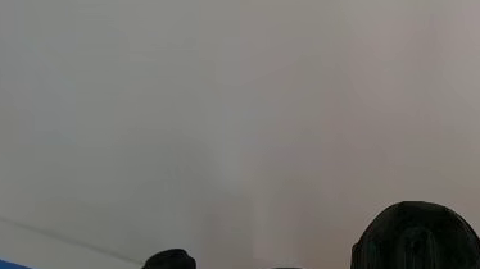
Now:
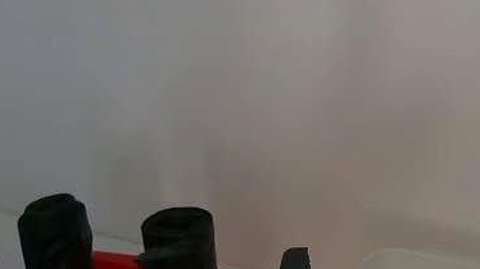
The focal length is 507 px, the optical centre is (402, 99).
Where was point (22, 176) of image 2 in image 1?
[129, 221]
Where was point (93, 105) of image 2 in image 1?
[197, 159]
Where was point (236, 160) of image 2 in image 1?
[329, 217]
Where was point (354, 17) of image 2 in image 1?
[452, 81]
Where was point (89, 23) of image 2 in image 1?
[199, 83]
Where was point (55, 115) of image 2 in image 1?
[163, 167]
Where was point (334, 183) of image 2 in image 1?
hidden
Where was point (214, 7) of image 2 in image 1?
[316, 69]
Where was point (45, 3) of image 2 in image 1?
[163, 64]
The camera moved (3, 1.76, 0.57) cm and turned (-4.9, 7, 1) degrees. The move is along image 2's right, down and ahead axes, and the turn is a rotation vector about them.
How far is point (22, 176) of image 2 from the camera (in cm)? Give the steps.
Match in image 1: (129, 221)
Lens distortion: too large to triangulate
Estimated depth ≈ 57.2 cm
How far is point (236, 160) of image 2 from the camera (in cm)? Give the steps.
Match in image 1: (329, 217)
Lens distortion: small
Corrected for the turn = (329, 217) rotated by (4.9, -7, -1) degrees = (268, 176)
Parallax in x = 268 - 236 = 32 px
Pixels from centre = 268 - 402 = -134 px
Depth = (focal length * move right - pixels from centre * move ahead) / parallax = (507 * 3 - (-134) * 0.57) / 32 = (1521 - (-76.38)) / 32 = 1597.38 / 32 = 49.9 cm
